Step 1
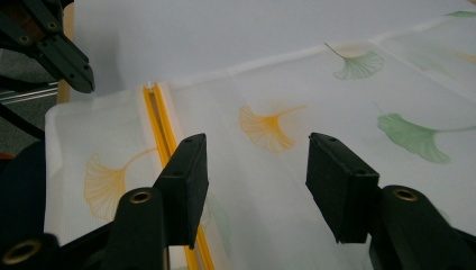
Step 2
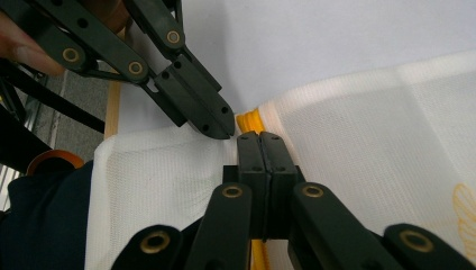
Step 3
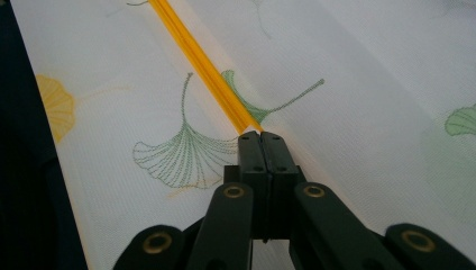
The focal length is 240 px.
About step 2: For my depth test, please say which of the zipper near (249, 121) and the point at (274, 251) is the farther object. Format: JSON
{"value": "zipper near (249, 121)"}
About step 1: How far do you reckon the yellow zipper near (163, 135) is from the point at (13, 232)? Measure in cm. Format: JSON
{"value_cm": 15.2}
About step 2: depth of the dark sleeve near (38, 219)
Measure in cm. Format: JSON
{"value_cm": 17.8}
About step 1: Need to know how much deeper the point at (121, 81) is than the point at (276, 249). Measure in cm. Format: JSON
{"value_cm": 8.4}
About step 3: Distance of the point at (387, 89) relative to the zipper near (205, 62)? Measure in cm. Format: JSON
{"value_cm": 10.1}
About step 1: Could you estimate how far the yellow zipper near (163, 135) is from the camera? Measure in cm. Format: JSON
{"value_cm": 19.3}
